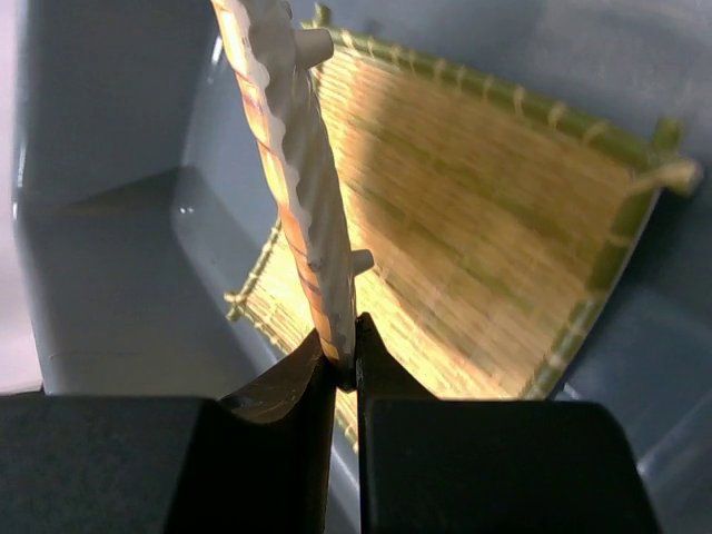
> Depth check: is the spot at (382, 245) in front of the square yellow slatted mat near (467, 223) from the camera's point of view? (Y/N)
N.
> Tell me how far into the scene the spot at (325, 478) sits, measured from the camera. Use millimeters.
88
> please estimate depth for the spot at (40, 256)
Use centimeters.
37.1
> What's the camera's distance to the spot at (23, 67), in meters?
0.329
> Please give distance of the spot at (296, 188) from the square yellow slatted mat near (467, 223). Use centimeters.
11.9
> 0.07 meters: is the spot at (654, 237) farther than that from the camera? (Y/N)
Y.
